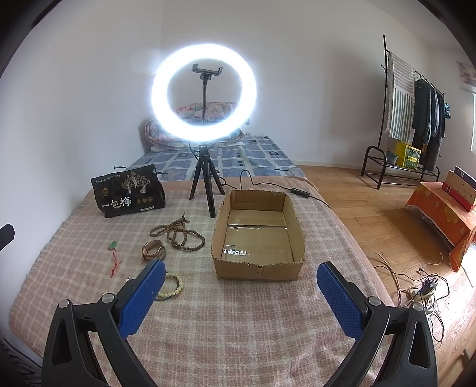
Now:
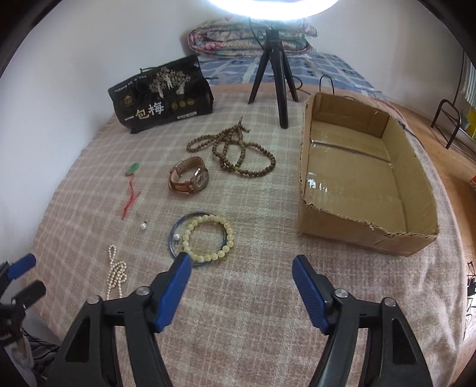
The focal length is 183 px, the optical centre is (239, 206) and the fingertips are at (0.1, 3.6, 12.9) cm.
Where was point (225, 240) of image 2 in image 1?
[178, 285]
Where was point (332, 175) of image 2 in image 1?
[240, 244]
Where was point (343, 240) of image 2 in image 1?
[244, 277]
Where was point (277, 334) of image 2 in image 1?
[213, 330]
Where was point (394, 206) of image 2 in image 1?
[284, 254]
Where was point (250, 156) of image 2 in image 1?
[190, 238]
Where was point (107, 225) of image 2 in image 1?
[99, 281]
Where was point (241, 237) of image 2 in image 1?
[187, 283]
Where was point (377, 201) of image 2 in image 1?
[269, 254]
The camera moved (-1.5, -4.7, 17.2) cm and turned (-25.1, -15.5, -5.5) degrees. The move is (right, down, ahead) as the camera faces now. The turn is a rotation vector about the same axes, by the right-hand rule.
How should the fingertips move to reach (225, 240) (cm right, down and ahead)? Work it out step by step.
Match in image 1: (178, 285)
Lens distortion: too large to triangulate
Estimated depth ≈ 20.5 cm
Right of the camera ≈ -1.7 cm
Down from the camera ≈ 3.9 cm
From the fingertips = (right, down, depth) - fingertips = (-1.7, 3.9, 20.5) - (0.1, 3.6, 12.9) = (-1.8, 0.3, 7.6) cm
Between the fingers? no
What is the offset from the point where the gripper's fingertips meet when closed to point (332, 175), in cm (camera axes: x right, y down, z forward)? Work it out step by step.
Match in image 1: (240, 244)
Lens distortion: too large to triangulate
Estimated depth ≈ 22.9 cm
Right of the camera ≈ 12.9 cm
Down from the camera ≈ -4.4 cm
From the fingertips = (right, down, depth) - fingertips = (12.9, -4.4, 22.9) - (0.1, 3.6, 12.9) = (12.8, -8.0, 10.0) cm
Between the fingers? no
